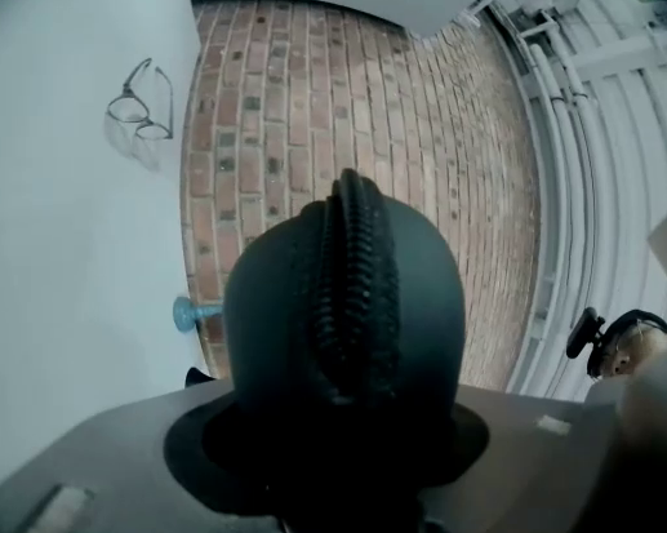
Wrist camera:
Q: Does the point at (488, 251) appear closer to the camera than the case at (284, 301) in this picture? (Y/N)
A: N.
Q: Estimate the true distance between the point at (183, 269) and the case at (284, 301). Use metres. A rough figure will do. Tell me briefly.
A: Going straight from the point at (183, 269) to the case at (284, 301) covers 0.45 m.
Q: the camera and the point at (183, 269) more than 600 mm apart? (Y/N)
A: N.
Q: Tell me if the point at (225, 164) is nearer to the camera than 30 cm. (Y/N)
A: N.
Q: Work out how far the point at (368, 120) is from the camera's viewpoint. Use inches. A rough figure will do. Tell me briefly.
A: The range from the camera to the point at (368, 120) is 19 in.
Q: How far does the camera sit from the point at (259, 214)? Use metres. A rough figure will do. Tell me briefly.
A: The point at (259, 214) lies at roughly 0.43 m from the camera.
